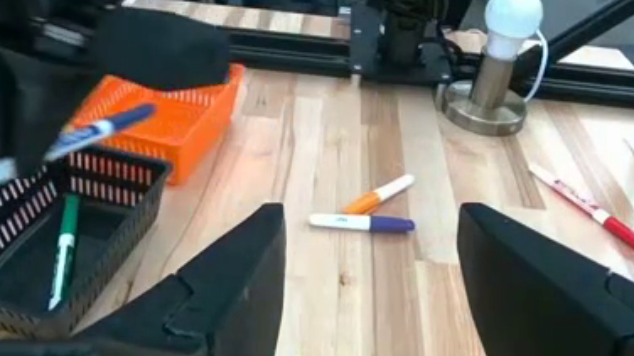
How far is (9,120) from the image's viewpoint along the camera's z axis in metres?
0.268

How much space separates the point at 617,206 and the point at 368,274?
270 mm

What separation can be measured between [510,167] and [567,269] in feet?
1.661

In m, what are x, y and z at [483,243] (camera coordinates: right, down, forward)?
(0.028, 0.011, 0.094)

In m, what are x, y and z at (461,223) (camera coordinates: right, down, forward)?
(0.028, 0.009, 0.106)

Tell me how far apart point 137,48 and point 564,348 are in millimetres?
198

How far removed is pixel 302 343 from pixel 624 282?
325mm

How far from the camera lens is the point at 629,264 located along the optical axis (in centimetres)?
46.1

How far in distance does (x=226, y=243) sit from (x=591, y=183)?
54.4 centimetres

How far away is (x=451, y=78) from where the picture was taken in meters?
0.655

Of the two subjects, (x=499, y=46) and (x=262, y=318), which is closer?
(x=262, y=318)

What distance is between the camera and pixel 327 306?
40.4 centimetres

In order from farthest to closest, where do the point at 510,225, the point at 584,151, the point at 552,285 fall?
the point at 584,151, the point at 510,225, the point at 552,285

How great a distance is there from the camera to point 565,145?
0.595 metres

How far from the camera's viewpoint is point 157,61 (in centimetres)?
21.9

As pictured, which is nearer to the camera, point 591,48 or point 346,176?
point 346,176

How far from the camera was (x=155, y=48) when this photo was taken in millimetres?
221

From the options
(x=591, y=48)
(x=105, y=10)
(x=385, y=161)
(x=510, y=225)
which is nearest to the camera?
(x=510, y=225)

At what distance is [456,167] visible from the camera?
0.548m

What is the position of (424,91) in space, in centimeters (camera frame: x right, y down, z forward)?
(13.1, -10.5, 66.0)

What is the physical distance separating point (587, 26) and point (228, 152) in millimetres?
434

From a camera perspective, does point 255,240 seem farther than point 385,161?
No

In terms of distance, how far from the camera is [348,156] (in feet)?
1.800
